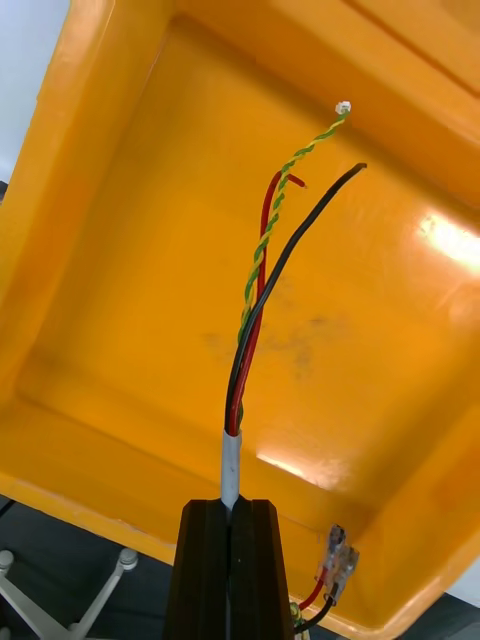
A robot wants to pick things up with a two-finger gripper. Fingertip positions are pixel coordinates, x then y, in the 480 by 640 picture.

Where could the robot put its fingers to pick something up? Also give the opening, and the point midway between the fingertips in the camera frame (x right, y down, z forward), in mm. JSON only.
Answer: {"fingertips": [[309, 180], [338, 217]], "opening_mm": 28, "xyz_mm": [54, -70, 230]}

